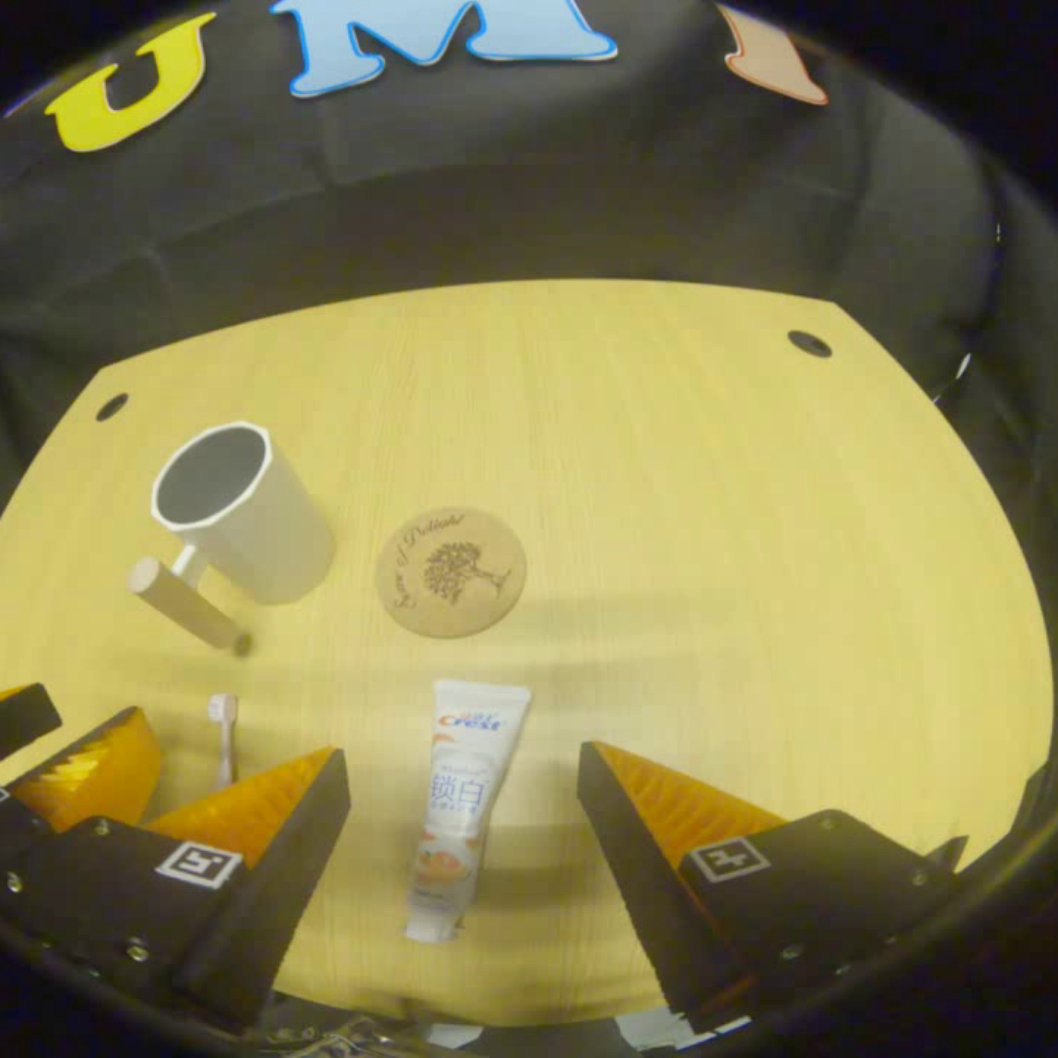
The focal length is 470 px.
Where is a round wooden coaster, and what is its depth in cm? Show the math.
Position in the image: (448, 570)
Edges: (376, 572), (525, 572)
Span in the image = 525 - 376 = 149 px
Physical span ≈ 9.8 cm
Distance from the camera = focal length · physical span / span in the image = 470 · 9.8 / 149 = 30.9 cm
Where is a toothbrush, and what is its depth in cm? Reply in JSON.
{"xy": [221, 710], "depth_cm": 25.6}
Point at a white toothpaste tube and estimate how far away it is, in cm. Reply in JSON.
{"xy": [475, 707], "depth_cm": 24.4}
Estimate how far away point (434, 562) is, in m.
0.309
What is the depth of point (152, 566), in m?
0.193
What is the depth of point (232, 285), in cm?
52.7
